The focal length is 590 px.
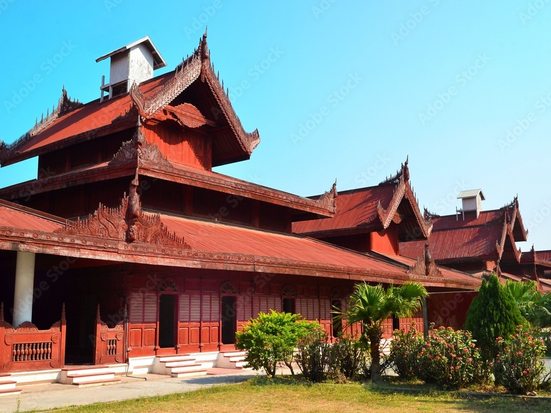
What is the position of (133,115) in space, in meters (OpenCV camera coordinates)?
(-4.34, -2.80, 18.11)

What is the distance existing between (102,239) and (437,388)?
7703mm

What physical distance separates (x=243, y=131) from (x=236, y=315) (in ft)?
25.0

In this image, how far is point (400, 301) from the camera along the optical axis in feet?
42.9

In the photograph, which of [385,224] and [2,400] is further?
[385,224]

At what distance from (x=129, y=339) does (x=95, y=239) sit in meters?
3.47

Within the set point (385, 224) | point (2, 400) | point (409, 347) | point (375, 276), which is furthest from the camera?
point (385, 224)

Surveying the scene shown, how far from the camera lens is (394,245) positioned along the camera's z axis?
97.7 ft

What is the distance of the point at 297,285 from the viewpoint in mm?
20257

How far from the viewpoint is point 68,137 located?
65.4 feet

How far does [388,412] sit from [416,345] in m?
3.58

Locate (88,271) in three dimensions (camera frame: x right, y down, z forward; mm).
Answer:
(-5202, 1795, 16430)

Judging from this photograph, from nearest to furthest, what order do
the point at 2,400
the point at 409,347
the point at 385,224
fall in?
1. the point at 2,400
2. the point at 409,347
3. the point at 385,224

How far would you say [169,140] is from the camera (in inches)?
803

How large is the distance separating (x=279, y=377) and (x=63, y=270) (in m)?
7.06

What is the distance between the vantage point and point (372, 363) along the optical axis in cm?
1320

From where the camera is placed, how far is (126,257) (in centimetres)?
1335

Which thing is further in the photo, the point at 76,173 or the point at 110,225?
the point at 76,173

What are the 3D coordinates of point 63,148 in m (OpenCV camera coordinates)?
(-7.31, -2.01, 20.38)

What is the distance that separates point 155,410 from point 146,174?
319 inches

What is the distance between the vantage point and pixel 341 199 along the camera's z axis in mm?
31034

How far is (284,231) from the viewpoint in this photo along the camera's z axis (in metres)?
23.5

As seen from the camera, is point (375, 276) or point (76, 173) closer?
point (76, 173)
